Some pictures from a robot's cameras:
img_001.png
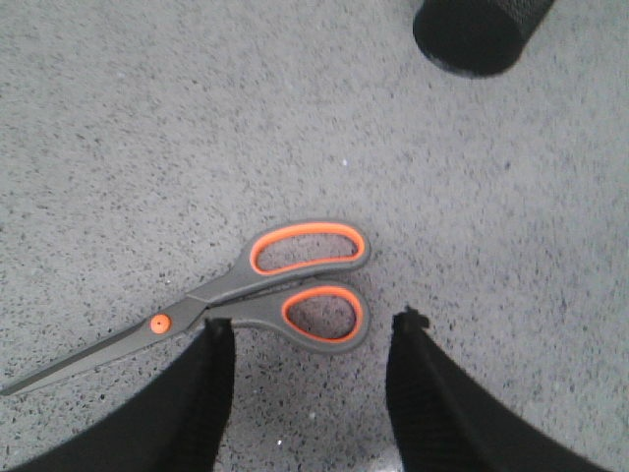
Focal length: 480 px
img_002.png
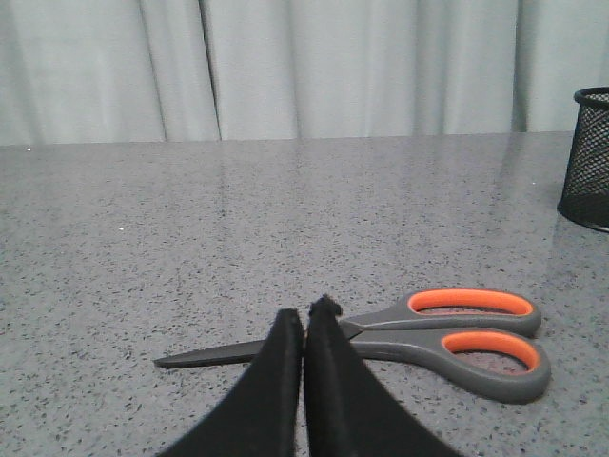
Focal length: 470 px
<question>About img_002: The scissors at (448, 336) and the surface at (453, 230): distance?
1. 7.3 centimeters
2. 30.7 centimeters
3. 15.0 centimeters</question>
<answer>3</answer>
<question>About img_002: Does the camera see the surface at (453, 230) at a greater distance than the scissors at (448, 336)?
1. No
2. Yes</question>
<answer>2</answer>
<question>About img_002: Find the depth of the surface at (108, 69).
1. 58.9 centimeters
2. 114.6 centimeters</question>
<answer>1</answer>
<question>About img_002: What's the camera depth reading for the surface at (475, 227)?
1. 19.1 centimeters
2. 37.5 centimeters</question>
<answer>2</answer>
